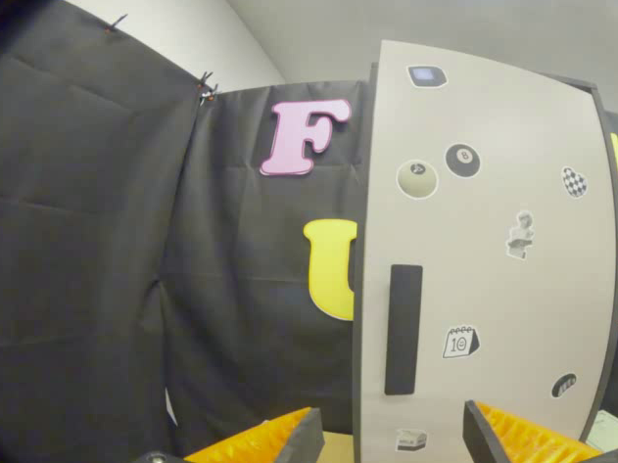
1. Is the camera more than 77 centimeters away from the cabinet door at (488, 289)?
No
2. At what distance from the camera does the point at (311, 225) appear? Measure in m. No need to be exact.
0.91
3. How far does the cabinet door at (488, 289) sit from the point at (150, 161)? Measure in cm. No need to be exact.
111
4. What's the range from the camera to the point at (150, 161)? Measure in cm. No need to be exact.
100
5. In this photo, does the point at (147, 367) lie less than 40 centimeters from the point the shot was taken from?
No
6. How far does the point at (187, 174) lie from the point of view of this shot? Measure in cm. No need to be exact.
109
